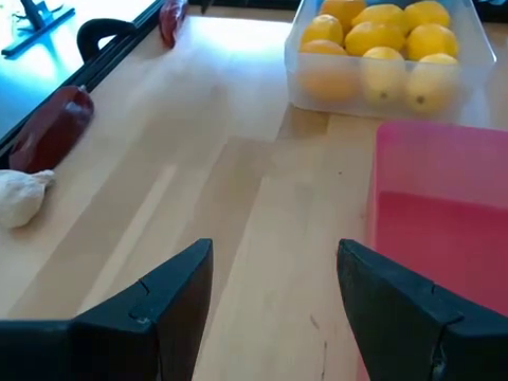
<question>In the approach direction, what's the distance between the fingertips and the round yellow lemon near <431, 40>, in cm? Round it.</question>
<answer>31 centimeters</answer>
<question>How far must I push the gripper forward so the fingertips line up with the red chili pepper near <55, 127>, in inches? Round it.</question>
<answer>9 inches</answer>
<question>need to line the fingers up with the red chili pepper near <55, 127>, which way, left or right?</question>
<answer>left</answer>
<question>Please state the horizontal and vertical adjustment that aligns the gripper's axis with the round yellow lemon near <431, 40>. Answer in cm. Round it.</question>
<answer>19 centimeters right, 9 centimeters up</answer>
